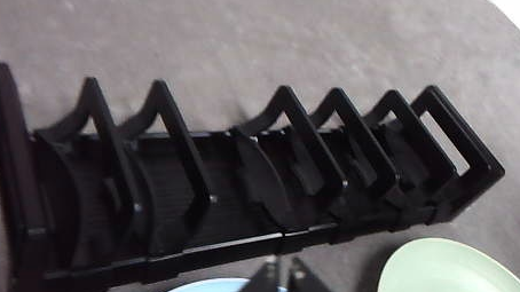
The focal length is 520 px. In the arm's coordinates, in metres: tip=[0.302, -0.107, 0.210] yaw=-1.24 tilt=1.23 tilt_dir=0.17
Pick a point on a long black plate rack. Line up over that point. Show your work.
Long black plate rack: pixel (119, 204)
Where the gripper would land: below the image
Offset right in the image ≈ -0.044 m
Offset up in the image ≈ 0.131 m
Image right, in the arm's axes = (cos(yaw), sin(yaw)) = (cos(-1.24), sin(-1.24)) = (0.325, -0.946)
Image up, in the arm's axes = (-sin(yaw), cos(yaw)) = (0.946, 0.325)
Move = offset right × image right + offset up × image up = -0.044 × (0.325, -0.946) + 0.131 × (0.946, 0.325) = (0.110, 0.084) m
Goal = tip + move = (0.302, -0.107) + (0.110, 0.084) = (0.412, -0.023) m
Length of the move = √(0.110² + 0.084²) = 0.138 m
Lined up to begin with (within 0.02 m)? 0.138 ≥ 0.02, so no
